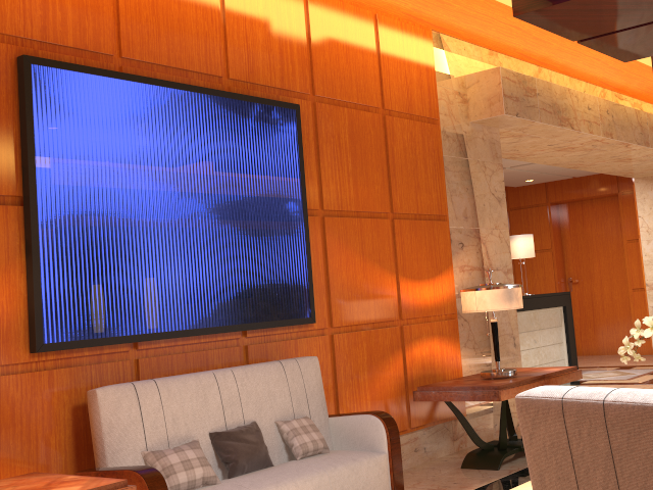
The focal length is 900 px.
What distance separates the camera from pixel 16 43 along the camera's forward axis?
181 inches

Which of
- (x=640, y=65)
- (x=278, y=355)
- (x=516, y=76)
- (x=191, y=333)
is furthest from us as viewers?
(x=640, y=65)

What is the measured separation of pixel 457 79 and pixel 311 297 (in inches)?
113

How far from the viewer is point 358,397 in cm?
627

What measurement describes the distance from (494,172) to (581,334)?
8.23 metres

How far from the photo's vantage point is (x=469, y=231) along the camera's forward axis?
25.2ft

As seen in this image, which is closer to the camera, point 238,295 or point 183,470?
point 183,470

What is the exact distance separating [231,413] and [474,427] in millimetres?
3058

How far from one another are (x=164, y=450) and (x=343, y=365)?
1891 mm

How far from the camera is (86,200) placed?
15.5 ft

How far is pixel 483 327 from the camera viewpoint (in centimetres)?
768

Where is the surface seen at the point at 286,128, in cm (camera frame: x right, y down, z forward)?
(-26, -76, 591)

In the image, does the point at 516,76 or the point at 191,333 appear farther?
the point at 516,76

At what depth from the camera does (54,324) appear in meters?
4.52

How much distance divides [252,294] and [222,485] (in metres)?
1.32

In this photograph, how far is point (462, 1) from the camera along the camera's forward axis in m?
7.97

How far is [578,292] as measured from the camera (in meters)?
15.5

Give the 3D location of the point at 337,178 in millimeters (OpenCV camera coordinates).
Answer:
(77, -469, 6337)

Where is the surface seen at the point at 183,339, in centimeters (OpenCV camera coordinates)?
(-80, 53, 517)

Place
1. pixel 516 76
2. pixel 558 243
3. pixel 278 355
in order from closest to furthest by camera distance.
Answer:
1. pixel 278 355
2. pixel 516 76
3. pixel 558 243

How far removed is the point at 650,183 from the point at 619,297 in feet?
8.96

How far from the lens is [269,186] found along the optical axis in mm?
5743
